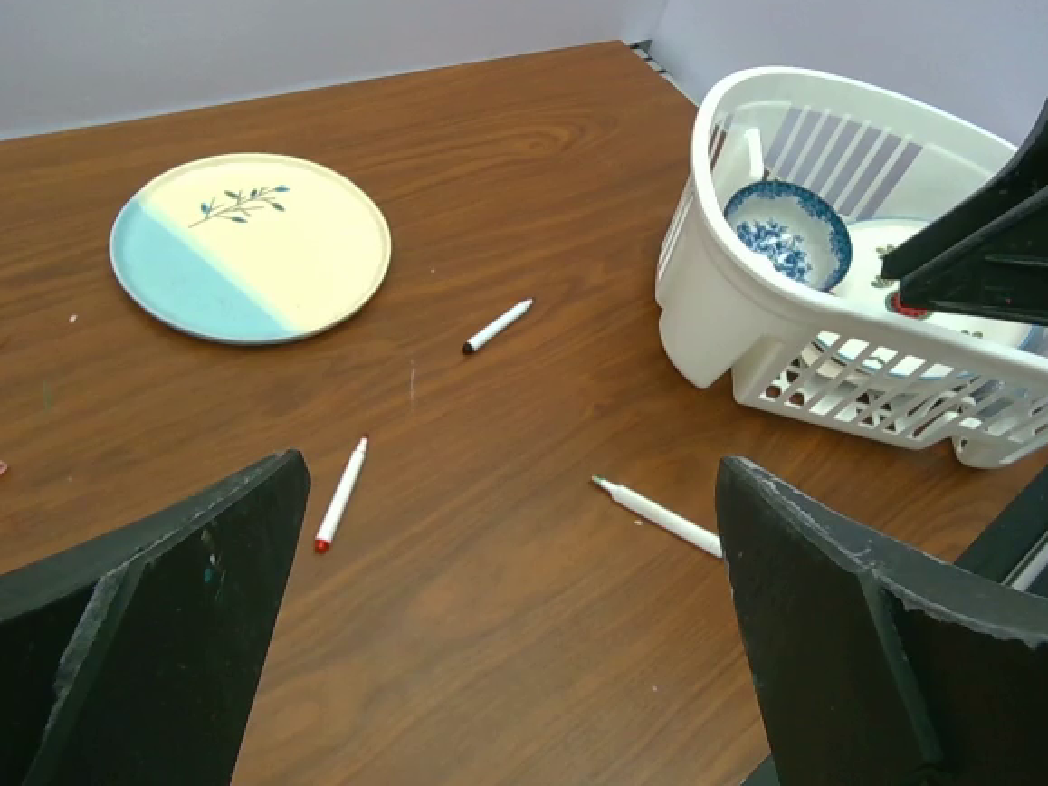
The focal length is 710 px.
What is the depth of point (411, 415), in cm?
51.4
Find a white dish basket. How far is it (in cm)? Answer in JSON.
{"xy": [880, 153], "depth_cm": 71.2}
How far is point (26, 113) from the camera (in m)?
0.58
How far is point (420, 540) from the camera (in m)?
0.46
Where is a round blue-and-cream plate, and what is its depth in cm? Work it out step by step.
Position in the image: (252, 250)
Endpoints: (111, 249), (390, 249)
Apparent size = 390 - 111 = 279 px
Physical size ~ 20.7 cm
Distance = focal length * physical size / apparent size = 710 * 20.7 / 279 = 52.7 cm
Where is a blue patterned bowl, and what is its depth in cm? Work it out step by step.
Position in the image: (779, 220)
Endpoints: (740, 188), (846, 271)
Apparent size = sqrt((846 - 740)**2 + (271 - 188)**2) = 135 px
Physical size ~ 12.0 cm
Distance = focal length * physical size / apparent size = 710 * 12.0 / 135 = 63.1 cm
